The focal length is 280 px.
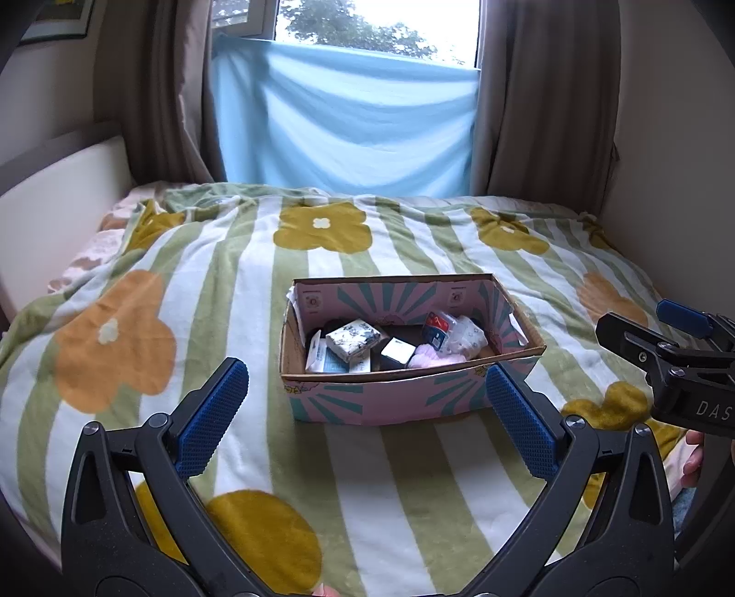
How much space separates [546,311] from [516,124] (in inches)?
31.04

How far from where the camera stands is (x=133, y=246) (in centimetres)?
47.3

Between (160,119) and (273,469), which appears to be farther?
(160,119)

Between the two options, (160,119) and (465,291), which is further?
(160,119)

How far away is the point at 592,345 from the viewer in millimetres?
432

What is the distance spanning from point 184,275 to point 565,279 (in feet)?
2.79

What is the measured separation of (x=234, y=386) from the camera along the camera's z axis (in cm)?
9.8

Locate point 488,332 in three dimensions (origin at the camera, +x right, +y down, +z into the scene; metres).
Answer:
(0.200, 0.087, 0.437)

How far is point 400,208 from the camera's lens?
836mm

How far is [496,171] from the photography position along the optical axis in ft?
3.29

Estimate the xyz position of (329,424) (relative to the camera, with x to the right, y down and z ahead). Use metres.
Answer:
(-0.049, 0.179, 0.319)

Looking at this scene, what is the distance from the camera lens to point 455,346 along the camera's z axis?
38.3cm

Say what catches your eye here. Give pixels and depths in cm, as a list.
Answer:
- box [395, 400]: 29.3 cm
- bed [414, 469]: 28.3 cm

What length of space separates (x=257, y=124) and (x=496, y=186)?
3.283 ft

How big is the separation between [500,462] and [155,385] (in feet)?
1.60

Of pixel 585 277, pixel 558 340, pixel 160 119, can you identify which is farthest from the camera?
pixel 160 119

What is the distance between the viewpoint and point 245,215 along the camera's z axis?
0.72m

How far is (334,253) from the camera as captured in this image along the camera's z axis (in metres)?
0.61
